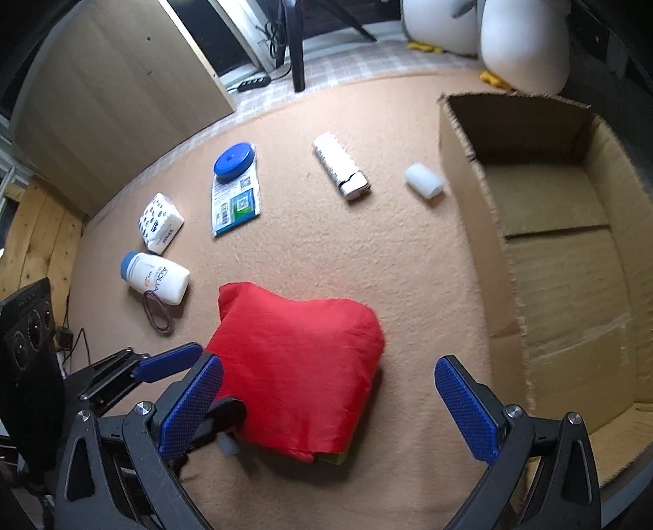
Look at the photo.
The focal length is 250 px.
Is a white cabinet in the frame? no
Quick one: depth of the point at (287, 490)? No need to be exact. It's 15cm away.
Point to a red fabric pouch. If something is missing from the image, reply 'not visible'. (298, 367)
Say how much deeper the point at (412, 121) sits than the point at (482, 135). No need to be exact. by 5cm
